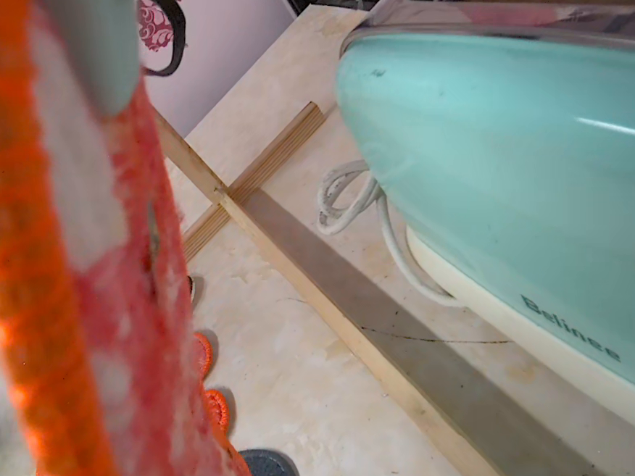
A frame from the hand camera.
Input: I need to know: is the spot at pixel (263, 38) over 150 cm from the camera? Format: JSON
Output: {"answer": false}
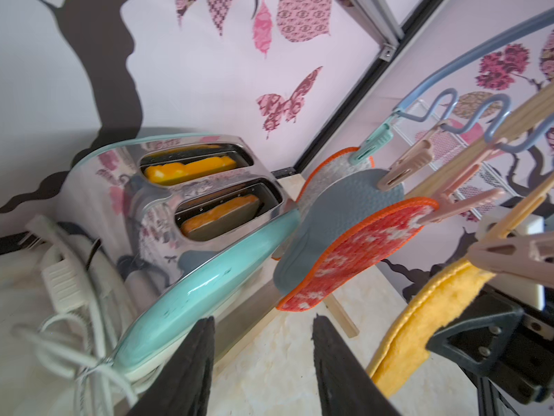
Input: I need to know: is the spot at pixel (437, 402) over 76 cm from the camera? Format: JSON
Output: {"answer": false}
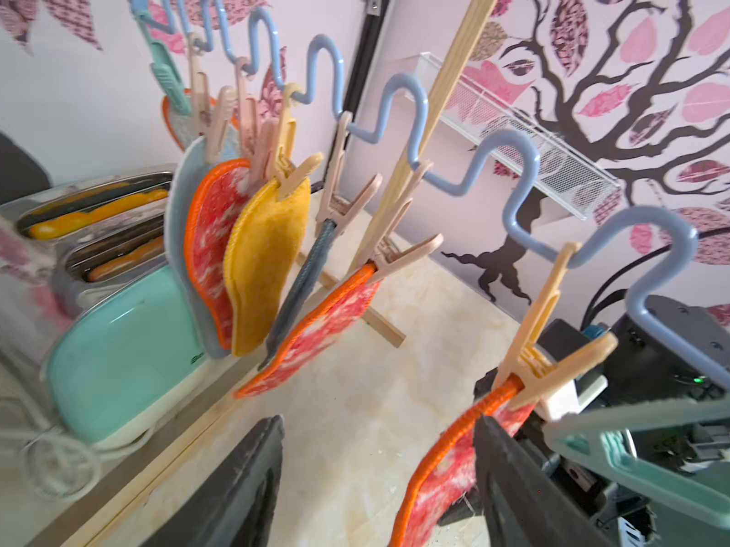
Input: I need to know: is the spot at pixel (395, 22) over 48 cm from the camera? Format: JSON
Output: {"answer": true}
